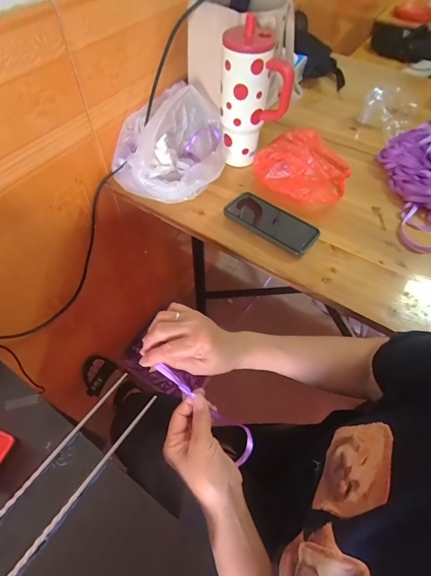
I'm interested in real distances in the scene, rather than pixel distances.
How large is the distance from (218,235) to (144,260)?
41.3 centimetres

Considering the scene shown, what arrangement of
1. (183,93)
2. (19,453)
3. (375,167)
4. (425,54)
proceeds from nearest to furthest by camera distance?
(19,453), (183,93), (375,167), (425,54)

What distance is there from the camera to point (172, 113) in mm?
614

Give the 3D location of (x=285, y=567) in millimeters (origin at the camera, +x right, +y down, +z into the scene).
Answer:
(65, 261, 301)

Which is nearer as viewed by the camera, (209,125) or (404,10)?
(209,125)

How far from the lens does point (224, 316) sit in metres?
1.39

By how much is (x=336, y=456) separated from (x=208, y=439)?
134mm

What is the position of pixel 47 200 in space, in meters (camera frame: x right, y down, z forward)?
(-0.295, -0.154, 0.566)

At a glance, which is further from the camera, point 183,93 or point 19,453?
point 183,93

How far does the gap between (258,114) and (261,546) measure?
63.0 centimetres

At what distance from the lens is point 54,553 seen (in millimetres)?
363

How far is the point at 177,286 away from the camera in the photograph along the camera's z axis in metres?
1.05

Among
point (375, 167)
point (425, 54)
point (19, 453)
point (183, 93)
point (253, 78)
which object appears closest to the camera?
point (19, 453)

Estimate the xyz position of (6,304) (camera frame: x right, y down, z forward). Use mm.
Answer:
(-385, 31, 593)

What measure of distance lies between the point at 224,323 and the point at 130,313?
0.49 metres

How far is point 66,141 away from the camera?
1.793 feet

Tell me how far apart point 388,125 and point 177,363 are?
2.310 feet

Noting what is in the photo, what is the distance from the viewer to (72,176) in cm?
58.9

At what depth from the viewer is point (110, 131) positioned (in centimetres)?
60.8

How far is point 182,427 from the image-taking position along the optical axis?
0.39 m

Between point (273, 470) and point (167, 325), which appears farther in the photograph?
point (273, 470)

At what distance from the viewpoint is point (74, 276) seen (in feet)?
2.33

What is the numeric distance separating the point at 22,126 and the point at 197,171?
276mm
